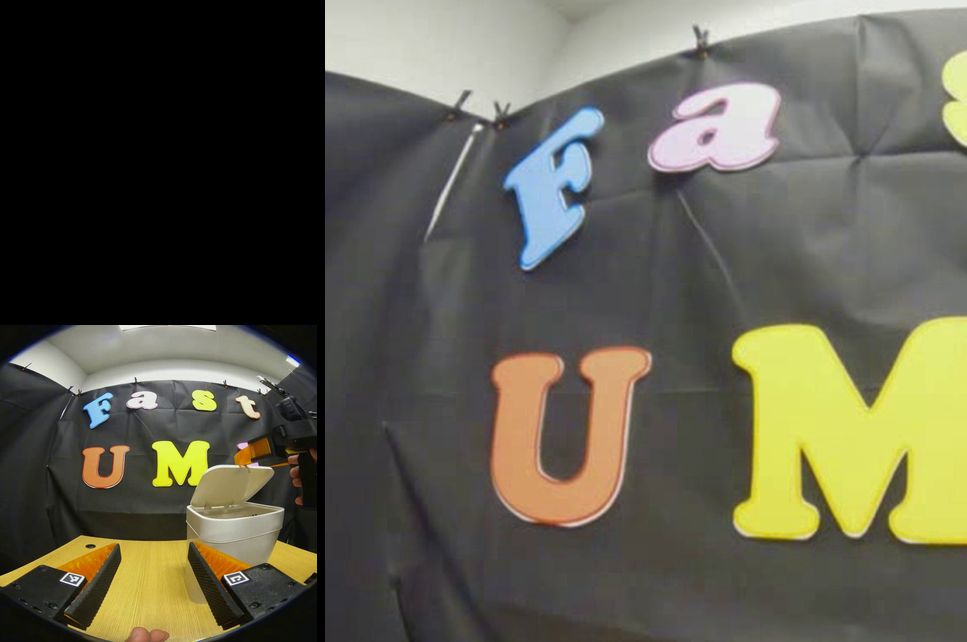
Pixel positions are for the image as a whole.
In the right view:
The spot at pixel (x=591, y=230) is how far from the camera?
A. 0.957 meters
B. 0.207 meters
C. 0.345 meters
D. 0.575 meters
A
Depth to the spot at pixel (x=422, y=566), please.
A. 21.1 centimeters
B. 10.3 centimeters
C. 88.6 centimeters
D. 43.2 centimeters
C
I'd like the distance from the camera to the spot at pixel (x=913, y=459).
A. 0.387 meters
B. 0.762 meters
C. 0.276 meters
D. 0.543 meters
D
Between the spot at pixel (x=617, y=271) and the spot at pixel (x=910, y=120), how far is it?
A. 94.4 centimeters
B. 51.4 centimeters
B
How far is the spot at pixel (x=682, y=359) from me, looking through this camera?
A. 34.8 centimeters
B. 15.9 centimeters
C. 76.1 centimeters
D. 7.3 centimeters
C
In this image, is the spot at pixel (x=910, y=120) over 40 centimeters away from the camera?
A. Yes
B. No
A
